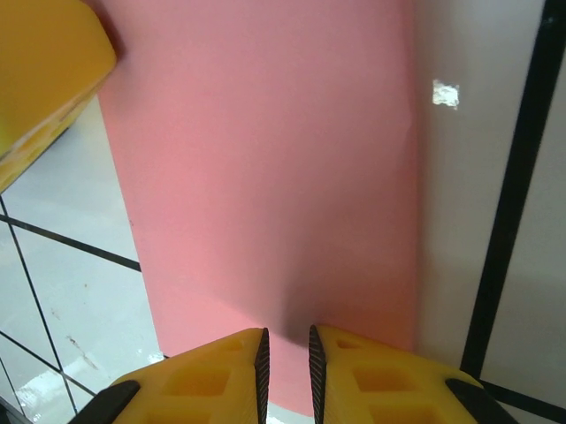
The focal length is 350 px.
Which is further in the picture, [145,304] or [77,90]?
[145,304]

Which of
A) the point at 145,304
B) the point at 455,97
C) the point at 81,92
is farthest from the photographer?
the point at 145,304

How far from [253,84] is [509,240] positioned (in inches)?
2.33

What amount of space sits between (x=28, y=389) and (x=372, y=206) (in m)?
0.308

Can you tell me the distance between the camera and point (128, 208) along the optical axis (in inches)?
4.52

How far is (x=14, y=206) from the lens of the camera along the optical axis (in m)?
0.159

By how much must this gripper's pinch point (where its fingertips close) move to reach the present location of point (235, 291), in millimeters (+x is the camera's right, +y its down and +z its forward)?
(-16, -12, 10)

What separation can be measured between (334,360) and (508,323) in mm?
34

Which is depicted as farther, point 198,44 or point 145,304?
point 145,304

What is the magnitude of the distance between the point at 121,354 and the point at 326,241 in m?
0.126

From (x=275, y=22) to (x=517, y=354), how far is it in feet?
0.267

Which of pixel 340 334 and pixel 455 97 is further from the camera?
pixel 340 334

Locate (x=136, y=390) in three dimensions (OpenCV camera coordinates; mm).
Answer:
(-26, 31, 60)

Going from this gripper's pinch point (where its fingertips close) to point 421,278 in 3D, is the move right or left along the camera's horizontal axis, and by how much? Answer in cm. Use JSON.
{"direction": "right", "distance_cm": 2.7}

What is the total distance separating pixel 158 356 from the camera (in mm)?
141

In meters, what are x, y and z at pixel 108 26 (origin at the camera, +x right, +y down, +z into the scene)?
(-0.046, -0.050, 0.091)

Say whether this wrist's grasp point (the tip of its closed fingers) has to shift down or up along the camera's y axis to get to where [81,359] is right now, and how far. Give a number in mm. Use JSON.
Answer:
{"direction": "down", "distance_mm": 42}

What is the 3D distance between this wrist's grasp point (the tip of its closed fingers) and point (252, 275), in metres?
0.021

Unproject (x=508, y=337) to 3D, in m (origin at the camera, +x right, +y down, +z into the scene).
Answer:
(0.044, 0.024, 0.068)

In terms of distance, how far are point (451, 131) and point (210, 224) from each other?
0.065 m

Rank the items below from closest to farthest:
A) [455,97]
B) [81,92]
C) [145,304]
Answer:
[455,97] → [81,92] → [145,304]

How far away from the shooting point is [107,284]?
140 mm

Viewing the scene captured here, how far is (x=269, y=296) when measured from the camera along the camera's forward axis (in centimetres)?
9.7

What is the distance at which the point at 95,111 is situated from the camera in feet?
0.349

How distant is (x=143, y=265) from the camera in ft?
0.400

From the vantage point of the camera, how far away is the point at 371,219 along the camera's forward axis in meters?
0.073

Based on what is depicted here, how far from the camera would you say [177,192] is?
0.101 meters
